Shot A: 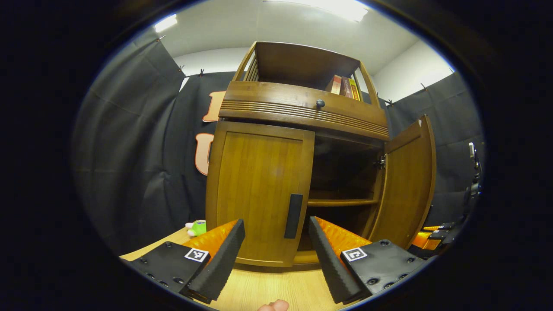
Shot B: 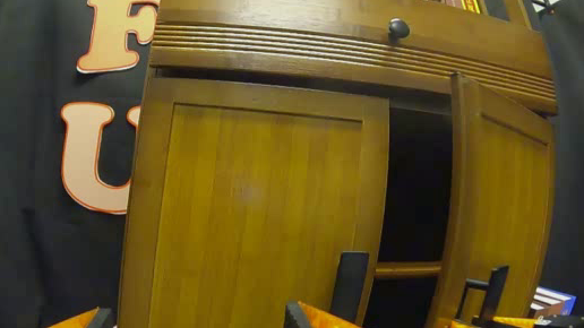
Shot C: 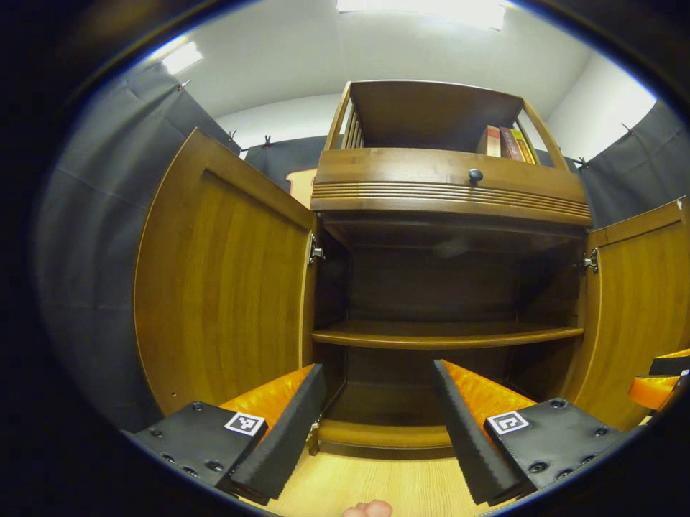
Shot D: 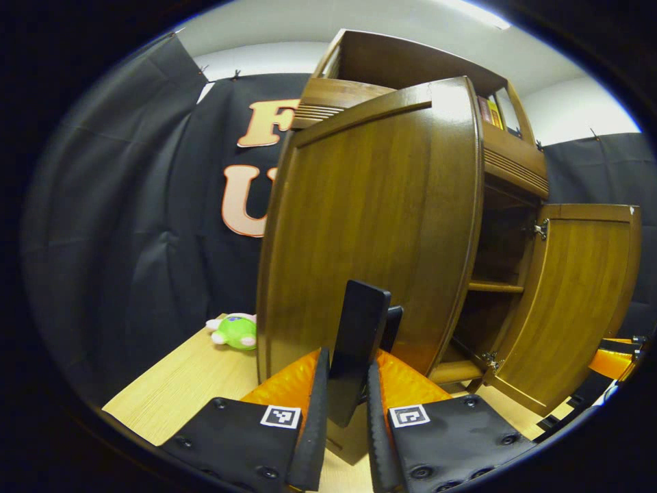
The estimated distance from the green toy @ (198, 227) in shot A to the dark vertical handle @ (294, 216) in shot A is 48.5 cm.
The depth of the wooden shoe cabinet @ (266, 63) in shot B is 39.3 cm.
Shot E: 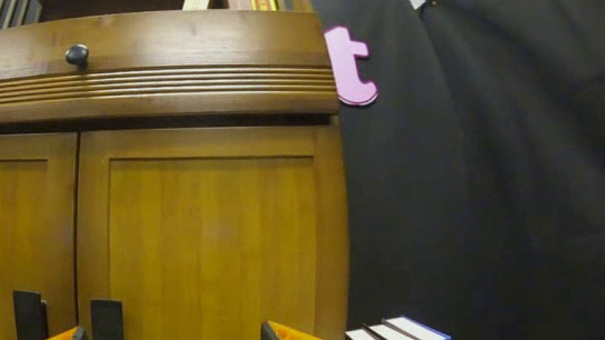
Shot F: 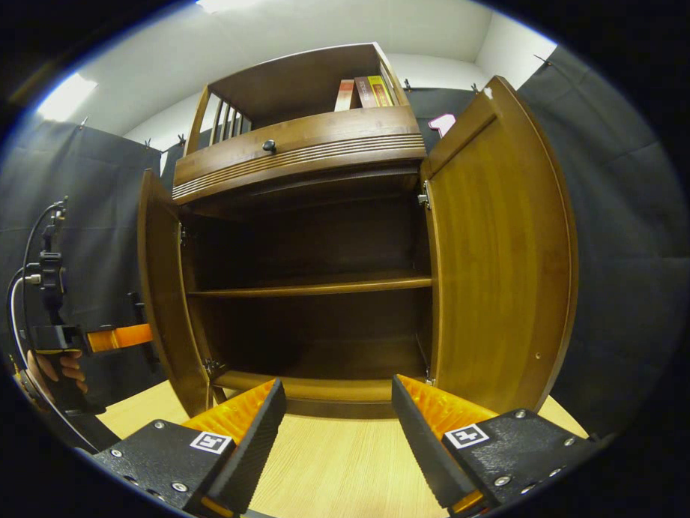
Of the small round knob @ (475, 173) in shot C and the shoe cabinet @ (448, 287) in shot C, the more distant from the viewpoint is the shoe cabinet.
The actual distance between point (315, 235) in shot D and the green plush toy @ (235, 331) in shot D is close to 44.8 cm.
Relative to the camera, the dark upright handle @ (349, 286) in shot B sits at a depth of 36.1 cm.
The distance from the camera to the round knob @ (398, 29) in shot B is 39.8 cm.
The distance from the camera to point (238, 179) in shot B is 39.0 cm.
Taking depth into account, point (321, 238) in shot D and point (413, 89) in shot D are 20.5 cm apart.
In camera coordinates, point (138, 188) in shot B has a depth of 36.4 cm.
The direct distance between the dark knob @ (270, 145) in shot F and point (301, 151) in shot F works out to 6.6 cm.
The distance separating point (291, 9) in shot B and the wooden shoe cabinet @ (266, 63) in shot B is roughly 9.2 cm.
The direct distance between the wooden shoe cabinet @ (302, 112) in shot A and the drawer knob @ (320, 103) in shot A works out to 6.2 cm.
